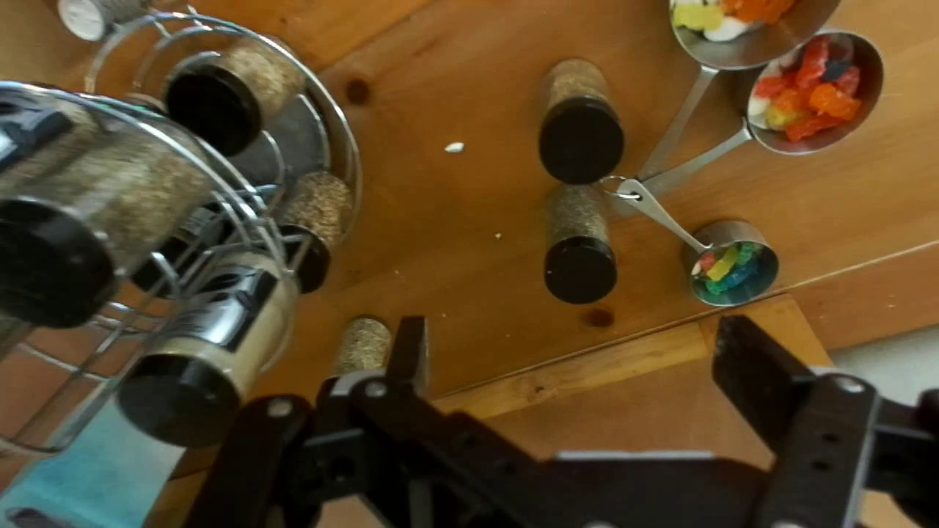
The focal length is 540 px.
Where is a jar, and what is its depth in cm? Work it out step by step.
Location: (184, 389)
Edge pixels: (174, 319), (254, 379)
Apparent size = √((254 - 174)² + (379 - 319)²) = 100 px
True size ≈ 4.5 cm
Distance = focal length × true size / apparent size = 540 × 4.5 / 100 = 24.3 cm
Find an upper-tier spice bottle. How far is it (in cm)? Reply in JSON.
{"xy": [229, 94], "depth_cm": 28.3}
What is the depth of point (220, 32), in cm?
34.5
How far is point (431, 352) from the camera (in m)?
0.512
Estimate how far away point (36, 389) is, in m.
0.604
